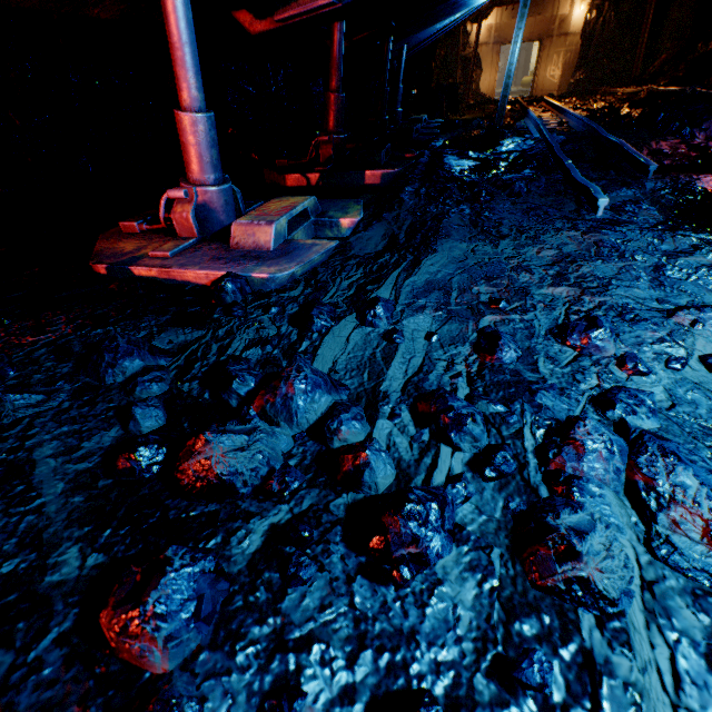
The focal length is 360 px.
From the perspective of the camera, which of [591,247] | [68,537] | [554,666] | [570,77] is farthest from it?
[570,77]

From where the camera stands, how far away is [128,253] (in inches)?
104

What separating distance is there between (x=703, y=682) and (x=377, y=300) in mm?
1614

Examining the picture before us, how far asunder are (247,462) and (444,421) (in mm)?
657

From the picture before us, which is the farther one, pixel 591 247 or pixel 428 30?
pixel 428 30

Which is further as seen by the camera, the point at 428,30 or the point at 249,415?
the point at 428,30

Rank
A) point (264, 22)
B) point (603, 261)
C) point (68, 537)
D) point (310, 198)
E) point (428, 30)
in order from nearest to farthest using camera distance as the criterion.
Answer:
point (68, 537) < point (603, 261) < point (310, 198) < point (264, 22) < point (428, 30)

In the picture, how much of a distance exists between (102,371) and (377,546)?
54.2 inches

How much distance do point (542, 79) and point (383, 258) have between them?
22.2 m

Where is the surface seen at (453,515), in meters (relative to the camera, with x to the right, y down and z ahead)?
(0.28, 0.45, 1.01)

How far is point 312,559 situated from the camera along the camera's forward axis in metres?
0.93

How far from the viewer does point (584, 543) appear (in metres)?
0.88

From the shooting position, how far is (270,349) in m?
1.72

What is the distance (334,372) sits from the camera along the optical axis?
1.61m

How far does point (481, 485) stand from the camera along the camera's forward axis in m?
1.11

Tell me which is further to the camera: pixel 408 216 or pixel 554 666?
pixel 408 216

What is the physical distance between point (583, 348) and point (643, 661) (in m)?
1.16

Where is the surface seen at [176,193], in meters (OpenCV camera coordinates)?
(-1.32, -1.20, 2.62)

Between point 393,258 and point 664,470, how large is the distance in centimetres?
190

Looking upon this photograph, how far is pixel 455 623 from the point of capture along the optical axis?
80 cm

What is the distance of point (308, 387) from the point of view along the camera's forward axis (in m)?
1.34

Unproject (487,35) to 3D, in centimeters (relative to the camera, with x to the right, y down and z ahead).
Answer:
(640, -1558, 1728)

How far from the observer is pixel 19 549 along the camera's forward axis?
928mm
